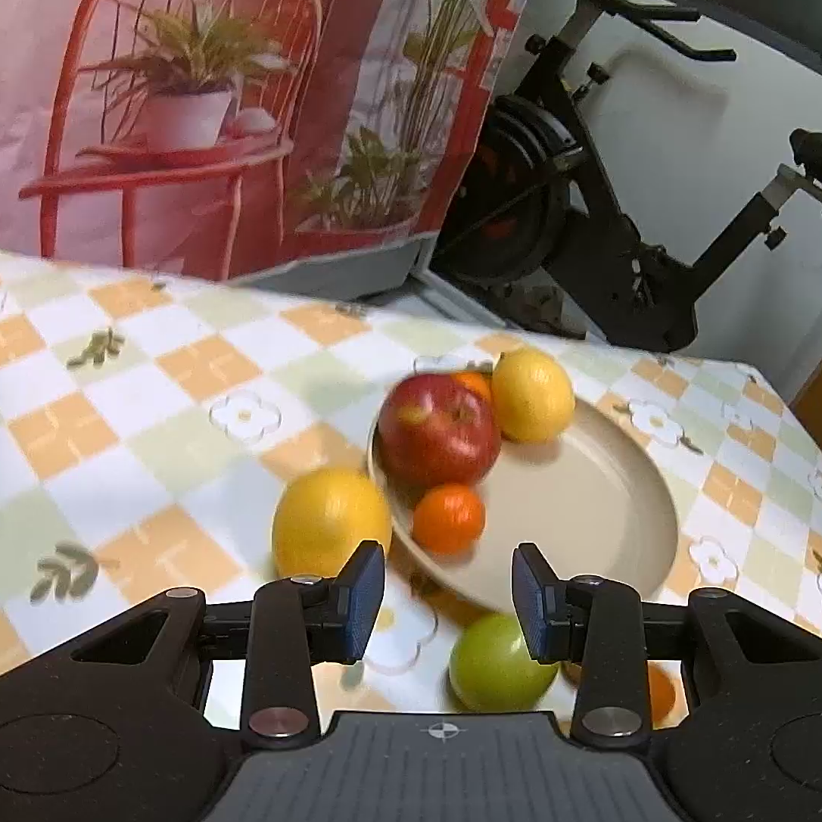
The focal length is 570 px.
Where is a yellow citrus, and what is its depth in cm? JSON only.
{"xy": [328, 509], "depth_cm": 23.3}
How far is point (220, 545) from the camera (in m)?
0.261
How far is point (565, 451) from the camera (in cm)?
38.3
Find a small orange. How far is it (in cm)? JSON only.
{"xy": [449, 516], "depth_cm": 27.6}
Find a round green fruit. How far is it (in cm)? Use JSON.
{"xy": [492, 670], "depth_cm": 21.6}
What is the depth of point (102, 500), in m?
0.254
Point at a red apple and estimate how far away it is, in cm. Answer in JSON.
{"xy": [437, 431], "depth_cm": 28.7}
